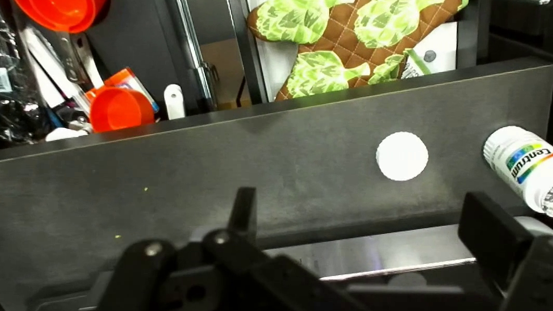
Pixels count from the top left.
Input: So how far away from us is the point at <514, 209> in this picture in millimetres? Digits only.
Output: 444
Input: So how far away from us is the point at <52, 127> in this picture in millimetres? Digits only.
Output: 537
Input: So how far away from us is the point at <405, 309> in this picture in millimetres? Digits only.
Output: 87
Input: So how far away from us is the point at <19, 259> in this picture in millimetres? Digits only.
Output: 491
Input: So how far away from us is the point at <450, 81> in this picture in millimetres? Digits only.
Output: 379
